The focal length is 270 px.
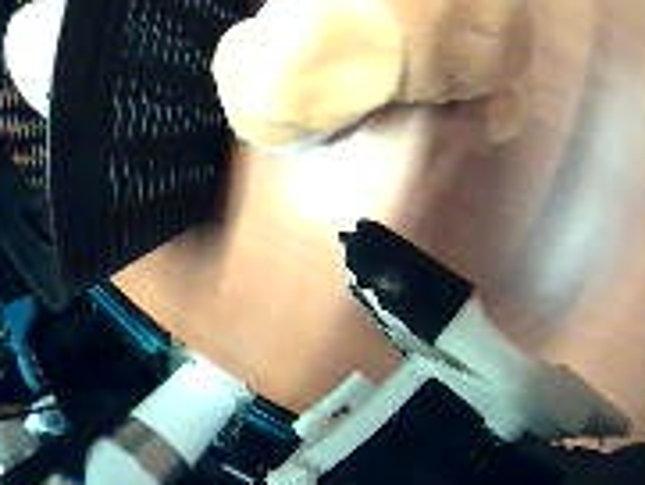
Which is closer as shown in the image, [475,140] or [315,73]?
[315,73]

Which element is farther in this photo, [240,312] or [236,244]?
[240,312]

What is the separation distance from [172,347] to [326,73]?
0.407 meters

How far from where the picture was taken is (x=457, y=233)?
0.177 meters

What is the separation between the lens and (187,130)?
0.492ft

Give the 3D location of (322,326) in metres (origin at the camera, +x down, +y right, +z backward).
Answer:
(0.072, 0.001, -0.231)

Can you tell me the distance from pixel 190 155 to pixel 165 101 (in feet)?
0.152

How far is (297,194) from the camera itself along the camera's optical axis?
19.7 centimetres

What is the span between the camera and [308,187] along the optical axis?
0.193m

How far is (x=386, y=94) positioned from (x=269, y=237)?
151 millimetres

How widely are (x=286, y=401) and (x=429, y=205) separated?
0.249m

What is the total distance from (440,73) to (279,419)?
43.2cm

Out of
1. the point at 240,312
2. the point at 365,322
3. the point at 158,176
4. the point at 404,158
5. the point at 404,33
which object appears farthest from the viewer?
the point at 240,312

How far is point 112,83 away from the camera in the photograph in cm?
8.3

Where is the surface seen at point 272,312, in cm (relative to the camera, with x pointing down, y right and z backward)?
(6.4, -4.4, -24.1)

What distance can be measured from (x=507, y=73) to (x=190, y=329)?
1.151ft

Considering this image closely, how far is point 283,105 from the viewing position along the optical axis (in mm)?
90

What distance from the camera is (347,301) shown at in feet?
0.710

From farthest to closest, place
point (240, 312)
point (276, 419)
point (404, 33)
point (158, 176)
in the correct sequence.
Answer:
point (276, 419), point (240, 312), point (158, 176), point (404, 33)

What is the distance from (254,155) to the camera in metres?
0.195

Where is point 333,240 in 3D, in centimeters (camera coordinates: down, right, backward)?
(-0.1, 0.8, -20.2)

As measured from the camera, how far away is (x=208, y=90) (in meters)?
0.154
